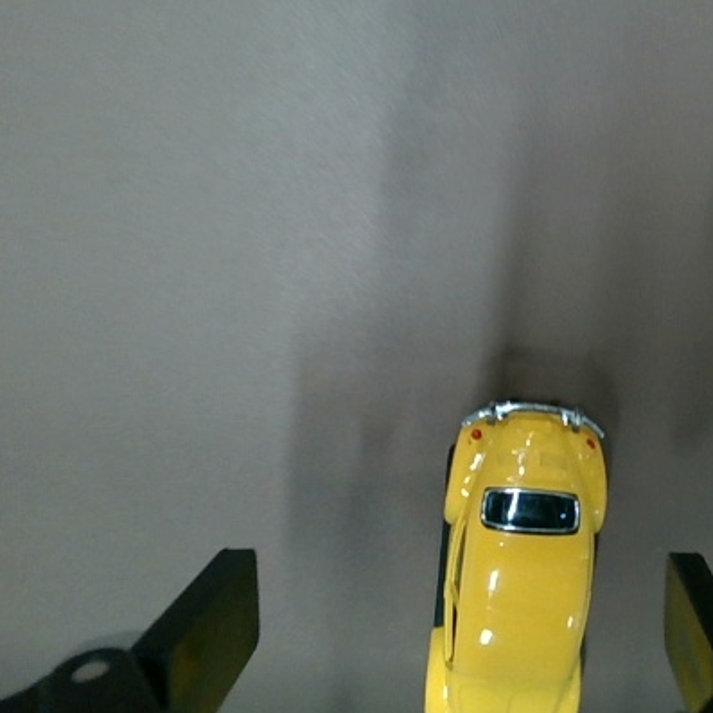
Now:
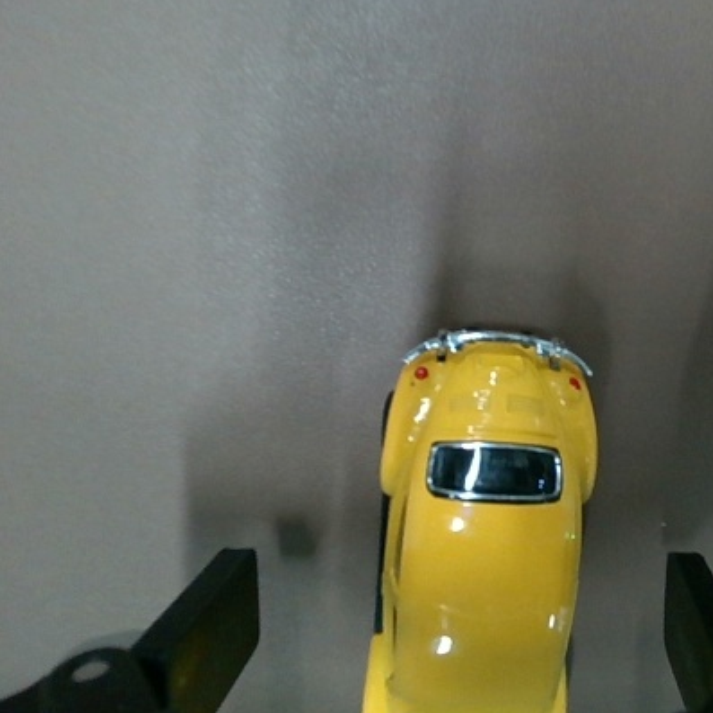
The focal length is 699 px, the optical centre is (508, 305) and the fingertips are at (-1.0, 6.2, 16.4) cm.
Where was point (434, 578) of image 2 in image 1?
[483, 587]
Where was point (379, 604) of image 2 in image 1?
[441, 603]
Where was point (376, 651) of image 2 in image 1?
[436, 639]
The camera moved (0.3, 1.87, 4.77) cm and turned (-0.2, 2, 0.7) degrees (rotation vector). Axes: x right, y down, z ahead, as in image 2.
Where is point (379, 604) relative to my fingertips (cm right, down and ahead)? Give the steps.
Match in image 1: (441, 603)
Lens distortion: small
Without the rotation = (441, 603) rotated by (0.2, -2, -0.7) degrees = (420, 602)
Parallax in x = 420 - 379 = 41 px
Pixels from centre = 420 - 508 = -88 px
Depth = (focal length * move right - pixels from centre * move ahead) / parallax = (699 * 0.3 - (-88) * 4.77) / 41 = (209.7 - (-419.76)) / 41 = 629.46 / 41 = 15.4 cm
Right of the camera = (x - centre x) * depth / focal length = (379 - 508) * 15.4 / 699 = -2.8 cm
Down from the camera = (y - centre y) * depth / focal length = (604 - 305) * 15.4 / 699 = 6.6 cm
Offset = (right, down, depth) - fingertips = (-2.8, 6.6, 15.4) - (-1.0, 6.2, 16.4) = (-1.8, 0.4, -1.0) cm
Between the fingers? yes
